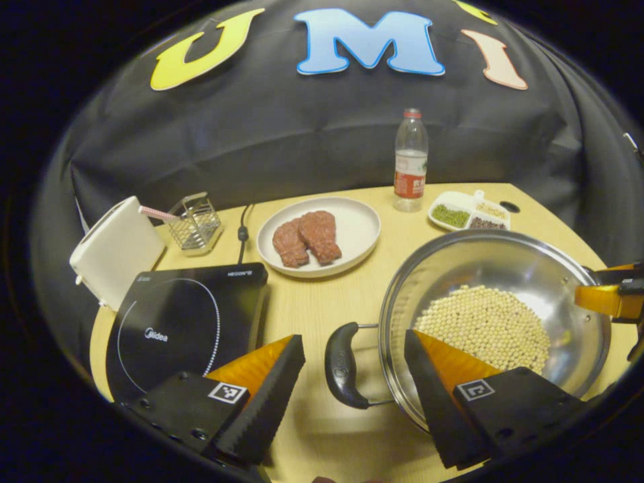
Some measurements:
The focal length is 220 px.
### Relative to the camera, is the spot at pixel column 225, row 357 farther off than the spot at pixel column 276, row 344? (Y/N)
Y

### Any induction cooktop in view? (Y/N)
Y

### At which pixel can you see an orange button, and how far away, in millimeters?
not in frame

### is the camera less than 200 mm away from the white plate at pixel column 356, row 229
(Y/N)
N

